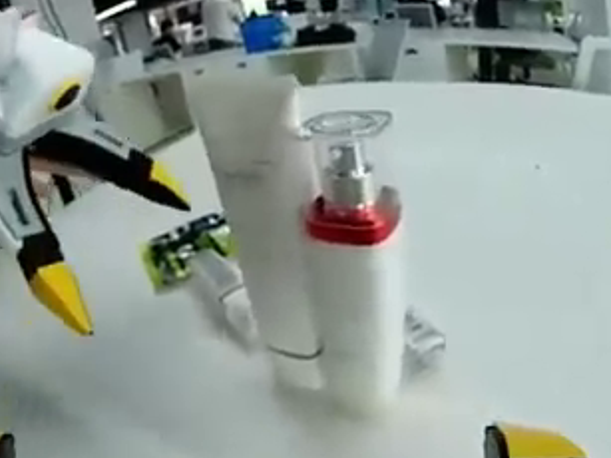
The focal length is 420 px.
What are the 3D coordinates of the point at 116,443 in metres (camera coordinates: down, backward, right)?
(0.141, -0.231, -0.121)

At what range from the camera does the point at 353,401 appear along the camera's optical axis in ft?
0.780

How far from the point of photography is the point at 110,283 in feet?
1.353

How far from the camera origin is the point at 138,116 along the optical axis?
3.708 meters

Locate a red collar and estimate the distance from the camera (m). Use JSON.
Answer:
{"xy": [353, 226], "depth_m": 0.178}

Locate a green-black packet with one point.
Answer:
(186, 249)

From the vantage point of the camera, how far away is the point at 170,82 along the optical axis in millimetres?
3670

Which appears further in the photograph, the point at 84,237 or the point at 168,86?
the point at 168,86

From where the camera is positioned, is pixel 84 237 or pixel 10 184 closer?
pixel 10 184

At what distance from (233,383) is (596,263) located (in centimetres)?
32.8

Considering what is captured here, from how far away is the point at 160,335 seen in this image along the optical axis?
326 millimetres

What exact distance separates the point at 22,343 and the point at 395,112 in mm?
757

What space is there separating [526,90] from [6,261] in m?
1.118

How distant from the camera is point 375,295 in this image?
0.625 feet

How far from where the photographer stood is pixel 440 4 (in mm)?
3990

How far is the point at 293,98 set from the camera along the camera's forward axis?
176mm

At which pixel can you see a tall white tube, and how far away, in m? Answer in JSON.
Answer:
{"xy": [255, 198], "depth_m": 0.202}

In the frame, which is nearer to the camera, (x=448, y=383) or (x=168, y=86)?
(x=448, y=383)

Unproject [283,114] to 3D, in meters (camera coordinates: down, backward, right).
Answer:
(-0.050, -0.178, -0.009)

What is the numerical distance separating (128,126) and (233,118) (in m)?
3.952
